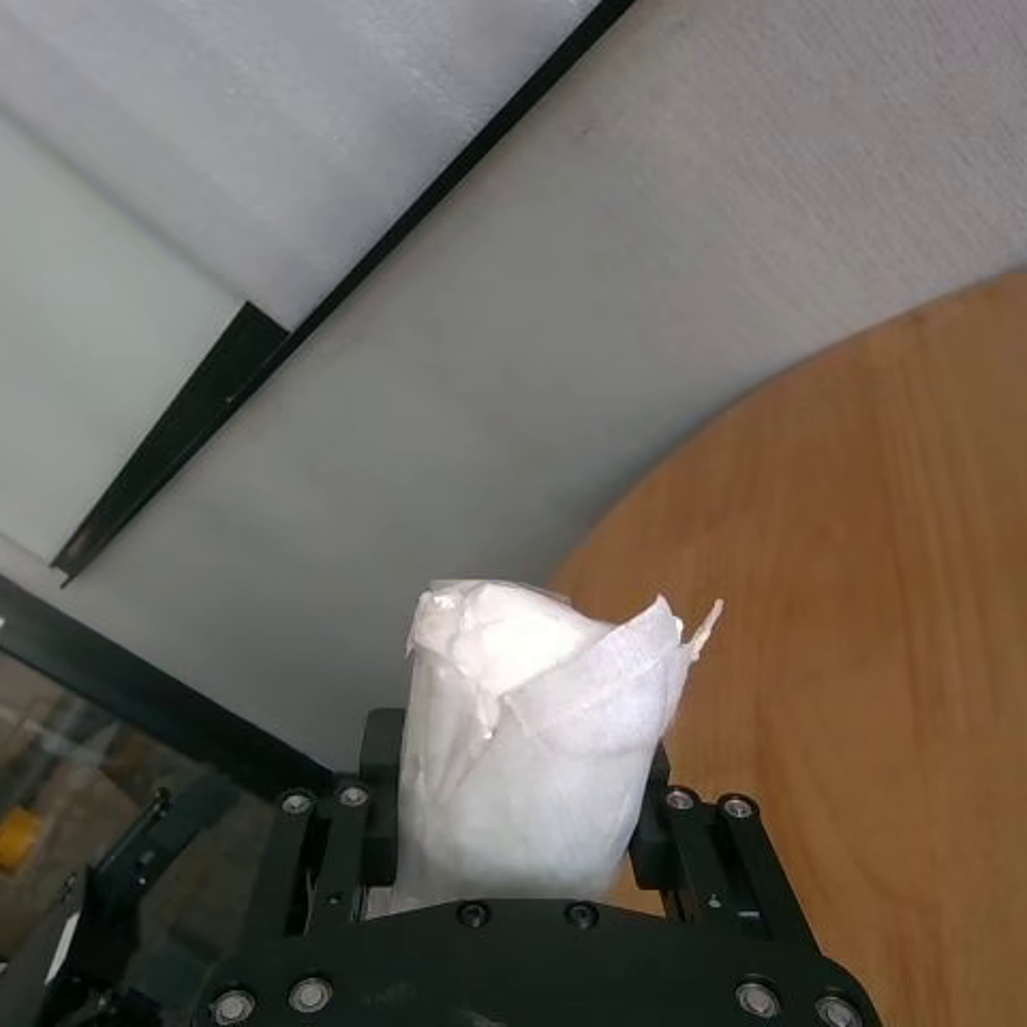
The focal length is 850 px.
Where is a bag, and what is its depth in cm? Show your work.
Pixel: (525, 739)
Edges: (403, 742), (651, 757)
Span in the image = √((651 − 403)² + (757 − 742)²) = 248 px
Physical span ≈ 4.0 cm
Depth = focal length × physical span ÷ span in the image = 850 × 4.0 ÷ 248 = 13.7 cm
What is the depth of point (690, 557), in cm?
52.2
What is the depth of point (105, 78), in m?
0.559
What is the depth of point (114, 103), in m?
0.576
